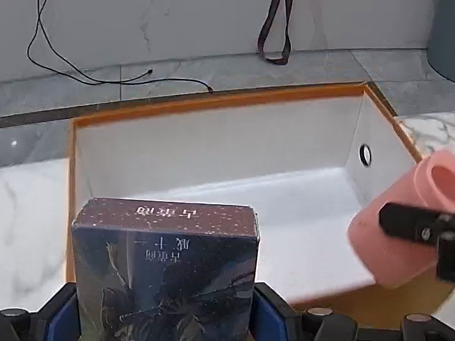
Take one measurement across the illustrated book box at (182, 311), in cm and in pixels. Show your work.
Physical size ~ 4.7 cm
Edge pixels: (78, 305), (249, 315)
Apparent size = sqrt((249 - 78)**2 + (315 - 305)**2) = 171 px
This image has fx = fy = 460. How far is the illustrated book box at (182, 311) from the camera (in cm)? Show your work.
Depth = focal length * physical size / apparent size = 460 * 4.7 / 171 = 12.6 cm
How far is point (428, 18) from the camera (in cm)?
132.9
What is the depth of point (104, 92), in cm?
132.1
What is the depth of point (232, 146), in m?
0.440
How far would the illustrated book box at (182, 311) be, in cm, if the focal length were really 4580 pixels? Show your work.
Depth = focal length * physical size / apparent size = 4580 * 4.7 / 171 = 125.9 cm
